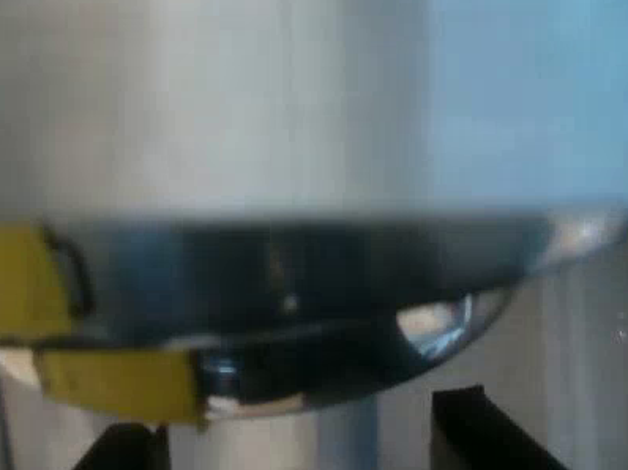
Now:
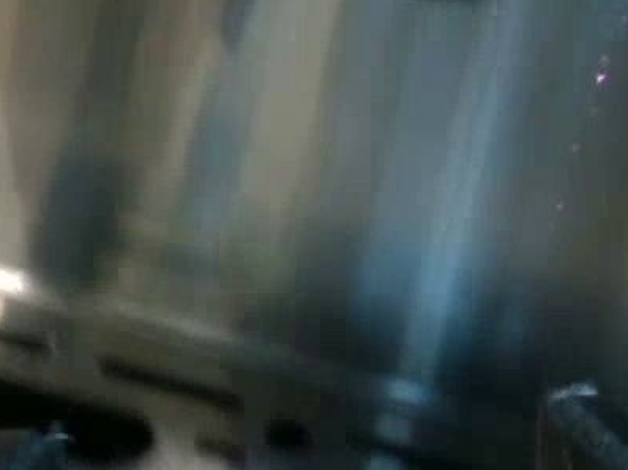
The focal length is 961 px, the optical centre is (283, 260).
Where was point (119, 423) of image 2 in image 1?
out of view
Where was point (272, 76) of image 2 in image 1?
hidden
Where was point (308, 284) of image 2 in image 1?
out of view
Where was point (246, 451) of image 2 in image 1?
out of view
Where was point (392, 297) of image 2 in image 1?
out of view
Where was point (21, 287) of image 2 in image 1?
out of view
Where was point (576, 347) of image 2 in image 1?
out of view
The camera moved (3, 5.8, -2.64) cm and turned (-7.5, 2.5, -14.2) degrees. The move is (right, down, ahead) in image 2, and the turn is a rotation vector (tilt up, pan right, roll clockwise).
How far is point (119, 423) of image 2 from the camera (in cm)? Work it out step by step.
In image 1: out of view, so can't triangulate
Depth by eye: about 21.4 cm
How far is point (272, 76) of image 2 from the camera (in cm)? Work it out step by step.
In image 1: hidden, so can't triangulate
Depth by eye: about 20.3 cm
